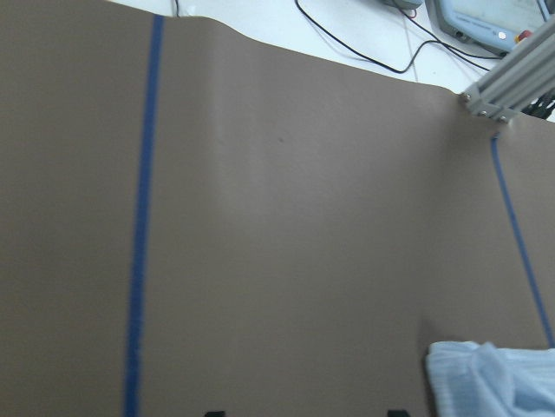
<question>Give the depth of point (204, 42) relative to the camera. (in millimetres)</question>
<answer>433 mm</answer>
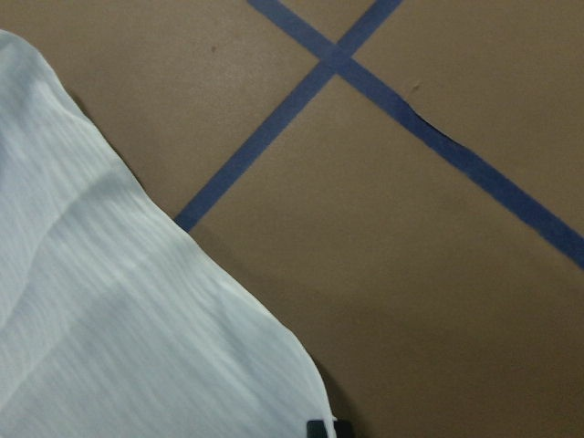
<question>Give the depth of point (211, 203) relative to the camera. (in millimetres)</question>
<answer>198 mm</answer>
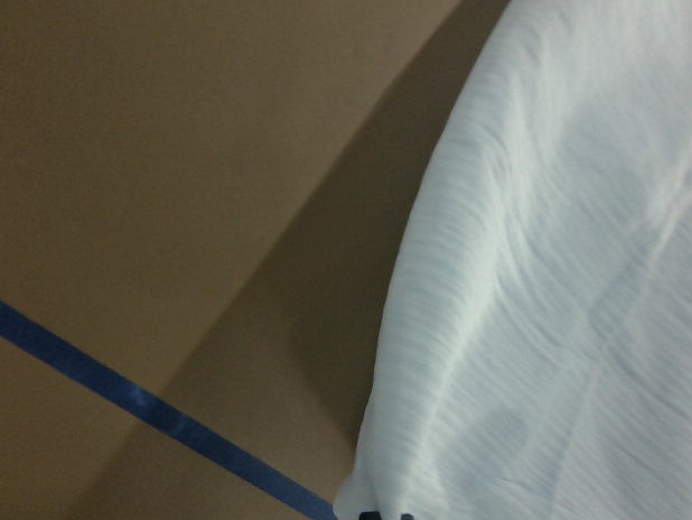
<question>Give the depth of point (346, 278) relative to the camera. (in millimetres)</question>
<answer>215 mm</answer>
